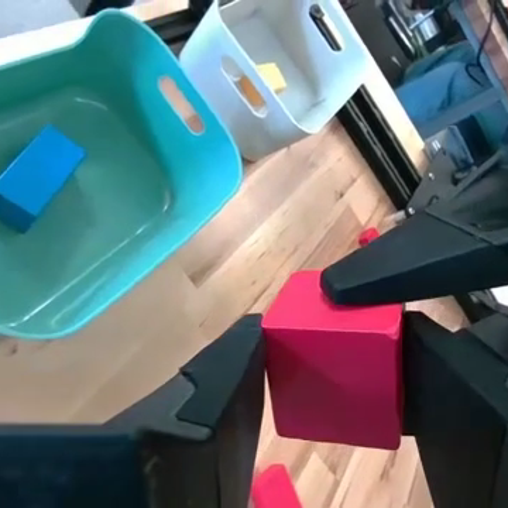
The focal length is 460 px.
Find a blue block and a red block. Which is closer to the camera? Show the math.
Blue block: at (33, 178), depth ~ 27.3 cm
Red block: at (335, 345), depth ~ 9.2 cm
Comparison: 9.2 < 27.3
Closer to the camera: red block
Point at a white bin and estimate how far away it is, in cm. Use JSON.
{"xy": [253, 33], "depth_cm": 50.3}
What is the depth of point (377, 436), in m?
0.097
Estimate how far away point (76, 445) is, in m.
0.035
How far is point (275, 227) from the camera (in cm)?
45.2
